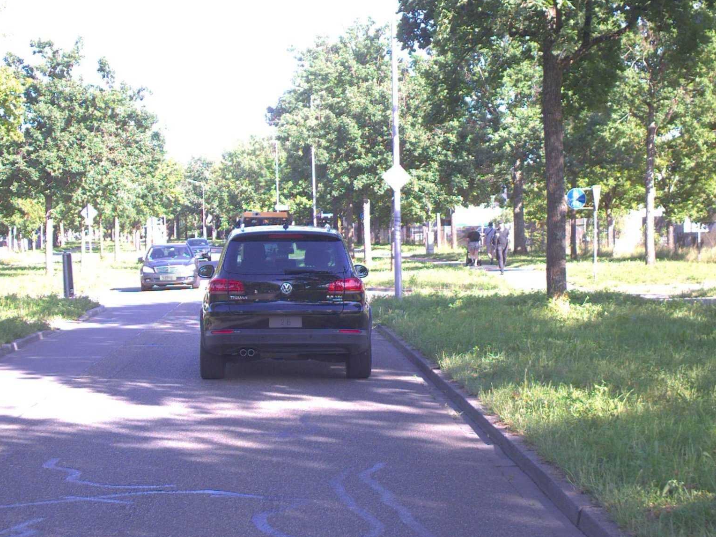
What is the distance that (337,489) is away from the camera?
9.80 metres

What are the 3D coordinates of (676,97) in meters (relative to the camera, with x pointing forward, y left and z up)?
(49.76, -9.85, 5.26)

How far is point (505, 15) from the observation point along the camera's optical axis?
79.4 ft

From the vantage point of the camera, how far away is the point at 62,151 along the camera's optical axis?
58.8m

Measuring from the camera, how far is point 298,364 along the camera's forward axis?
16746 mm

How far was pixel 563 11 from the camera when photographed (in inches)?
832

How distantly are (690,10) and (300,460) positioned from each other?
13.6 metres

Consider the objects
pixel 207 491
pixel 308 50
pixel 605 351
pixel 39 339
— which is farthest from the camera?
pixel 308 50

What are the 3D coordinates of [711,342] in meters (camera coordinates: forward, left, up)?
(17.87, -3.91, -0.82)

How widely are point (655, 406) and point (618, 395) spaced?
298 millimetres

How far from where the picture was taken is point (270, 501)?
9365 millimetres

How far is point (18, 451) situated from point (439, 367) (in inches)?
291

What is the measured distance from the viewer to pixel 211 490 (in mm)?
9828

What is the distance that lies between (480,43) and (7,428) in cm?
1524

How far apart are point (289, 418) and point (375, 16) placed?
2173 inches

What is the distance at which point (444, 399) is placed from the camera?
1529cm

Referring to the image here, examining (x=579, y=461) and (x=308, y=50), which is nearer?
(x=579, y=461)

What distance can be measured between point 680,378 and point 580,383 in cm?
88

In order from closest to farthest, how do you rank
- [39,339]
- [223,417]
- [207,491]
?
1. [207,491]
2. [223,417]
3. [39,339]

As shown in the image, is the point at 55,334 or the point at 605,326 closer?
the point at 605,326

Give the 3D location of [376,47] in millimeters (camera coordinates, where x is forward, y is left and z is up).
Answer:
(66986, -775, 9178)

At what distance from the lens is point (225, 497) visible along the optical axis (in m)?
9.48

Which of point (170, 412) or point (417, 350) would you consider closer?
point (170, 412)
